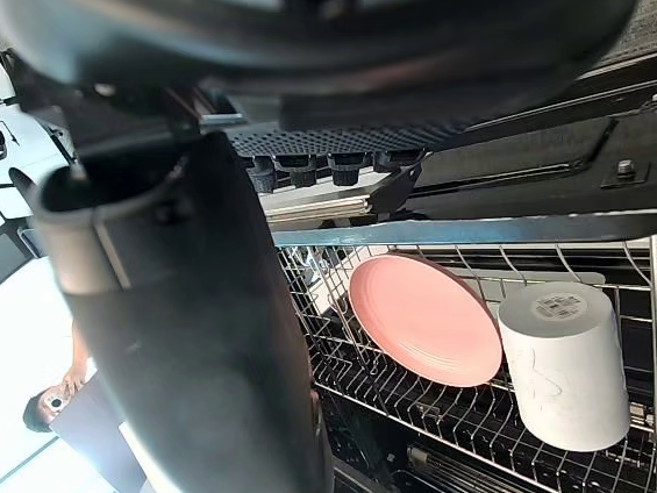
I want to know how far pixel (561, 343) is from the camera. No need to be exact. Reply in plain English.
=> From the viewpoint of this photo, pixel (561, 343) is 9 in away.
If I'm looking through this camera, how far away is pixel (591, 462)? No need to be exact. Reply in plain English.
=> Pixel (591, 462) lies at roughly 12 in from the camera.
Is pixel (455, 348) more remote from the camera than pixel (234, 469)? True or false?
=> True.
